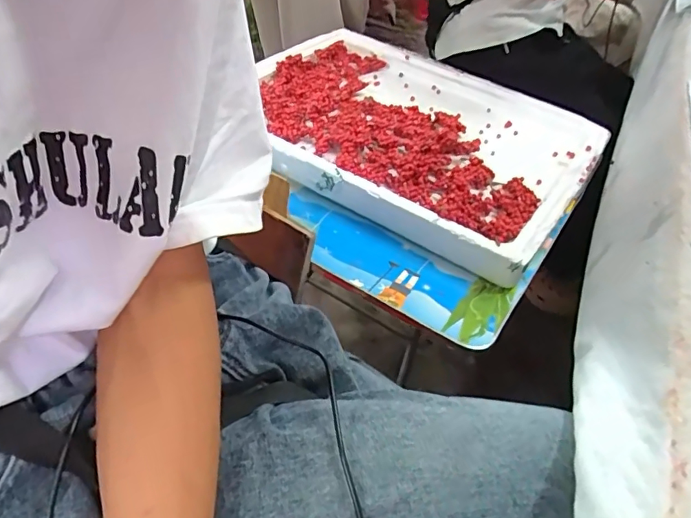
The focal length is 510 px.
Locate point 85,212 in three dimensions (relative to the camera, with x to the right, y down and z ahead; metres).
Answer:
(-0.149, -0.026, 0.289)

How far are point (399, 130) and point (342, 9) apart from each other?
440 mm

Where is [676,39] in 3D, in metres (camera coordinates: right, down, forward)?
(0.580, -0.384, 0.886)

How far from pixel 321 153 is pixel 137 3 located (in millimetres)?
561

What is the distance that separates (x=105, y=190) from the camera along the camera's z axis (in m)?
0.274

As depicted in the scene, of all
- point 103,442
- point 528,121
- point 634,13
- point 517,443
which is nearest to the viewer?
point 103,442

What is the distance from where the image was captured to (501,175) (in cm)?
83.4

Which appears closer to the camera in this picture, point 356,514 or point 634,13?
point 356,514

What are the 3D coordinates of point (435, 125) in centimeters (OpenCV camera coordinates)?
(15.6, -23.2, 88.2)

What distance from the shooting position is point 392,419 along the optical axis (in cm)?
34.9

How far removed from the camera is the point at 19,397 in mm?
316

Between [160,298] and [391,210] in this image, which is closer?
[160,298]

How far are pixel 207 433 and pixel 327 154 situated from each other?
549mm

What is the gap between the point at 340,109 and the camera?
35.03 inches

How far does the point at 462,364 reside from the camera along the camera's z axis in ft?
3.979

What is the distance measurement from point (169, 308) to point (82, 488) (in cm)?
12.1

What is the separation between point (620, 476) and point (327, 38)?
38.04 inches

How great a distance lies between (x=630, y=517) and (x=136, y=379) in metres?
0.280

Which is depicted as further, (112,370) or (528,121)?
(528,121)

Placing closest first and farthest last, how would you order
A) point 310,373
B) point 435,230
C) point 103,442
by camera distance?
1. point 103,442
2. point 310,373
3. point 435,230

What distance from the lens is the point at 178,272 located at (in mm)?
324

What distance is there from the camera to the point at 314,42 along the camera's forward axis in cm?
103.3

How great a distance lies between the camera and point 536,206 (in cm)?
74.4
